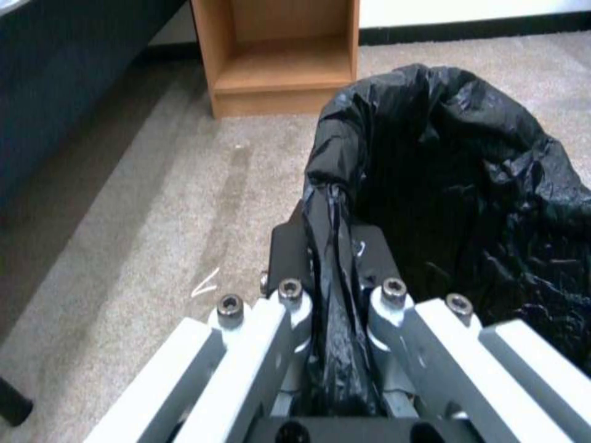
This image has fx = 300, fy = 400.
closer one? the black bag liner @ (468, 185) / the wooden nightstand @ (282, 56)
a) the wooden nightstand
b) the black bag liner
b
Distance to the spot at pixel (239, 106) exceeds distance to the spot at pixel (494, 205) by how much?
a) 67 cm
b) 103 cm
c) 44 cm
a
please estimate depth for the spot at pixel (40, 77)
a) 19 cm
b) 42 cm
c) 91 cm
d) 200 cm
b
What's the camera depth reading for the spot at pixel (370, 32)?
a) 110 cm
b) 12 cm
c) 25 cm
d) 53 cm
a
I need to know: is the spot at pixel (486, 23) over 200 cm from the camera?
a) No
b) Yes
a
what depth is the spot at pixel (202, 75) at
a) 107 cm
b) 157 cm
a
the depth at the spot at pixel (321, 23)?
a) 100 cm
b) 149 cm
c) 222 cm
a
